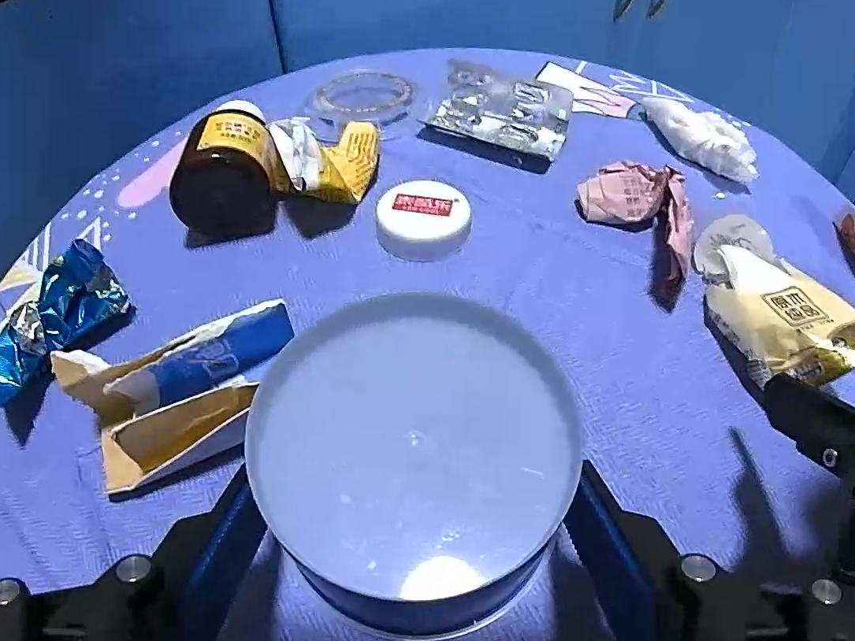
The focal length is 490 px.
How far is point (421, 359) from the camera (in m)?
0.11
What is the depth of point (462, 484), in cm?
9.3
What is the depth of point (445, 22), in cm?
35.6
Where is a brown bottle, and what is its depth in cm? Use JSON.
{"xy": [230, 168], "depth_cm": 17.4}
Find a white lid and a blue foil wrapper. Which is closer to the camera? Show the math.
White lid: at (423, 218), depth ≈ 18.9 cm
Blue foil wrapper: at (82, 293), depth ≈ 16.7 cm
Depths: 16.7 < 18.9
Closer to the camera: blue foil wrapper
